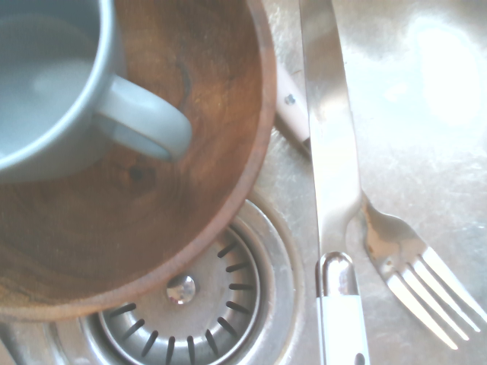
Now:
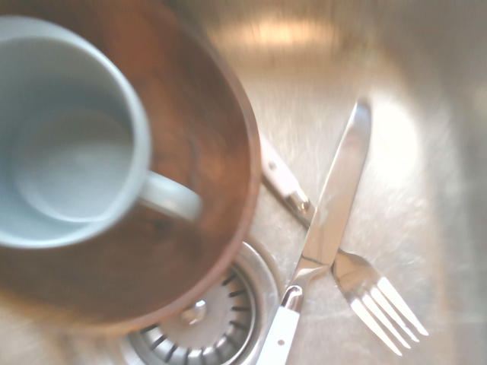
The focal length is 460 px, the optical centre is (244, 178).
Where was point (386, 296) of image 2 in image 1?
[435, 273]
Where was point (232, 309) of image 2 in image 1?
[231, 286]
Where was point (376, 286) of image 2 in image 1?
[420, 258]
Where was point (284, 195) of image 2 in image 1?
[303, 139]
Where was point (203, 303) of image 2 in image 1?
[193, 278]
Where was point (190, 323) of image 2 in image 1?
[177, 304]
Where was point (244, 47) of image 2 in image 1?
out of view
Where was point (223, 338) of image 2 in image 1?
[218, 325]
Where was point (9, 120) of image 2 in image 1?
out of view
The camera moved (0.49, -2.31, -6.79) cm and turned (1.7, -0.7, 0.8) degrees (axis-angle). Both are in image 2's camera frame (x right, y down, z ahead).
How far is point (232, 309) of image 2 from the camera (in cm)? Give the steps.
Match in image 1: (231, 286)
Lens distortion: small
With the camera's turn undone = (231, 286) rotated by (-1.7, 0.7, -0.8) degrees = (238, 301)
Shift in y = 301 − 309 = -8 px, too small to triangulate
Estimated depth ≈ 30.1 cm
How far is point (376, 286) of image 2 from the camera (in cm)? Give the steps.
Match in image 1: (420, 258)
Lens distortion: small
With the camera's turn undone = (420, 258) rotated by (-1.7, 0.7, -0.8) degrees = (429, 270)
Shift in x = 429 − 376 = 53 px
Pixels from centre = 429 − 244 = 185 px
Depth = (focal length × move right − pixels from centre × move ahead) / shift = (460 × 0.49 − 185 × (-6.79)) / 53 = (225.4 − (-1256.15)) / 53 = 1481.55 / 53 = 28.0 cm
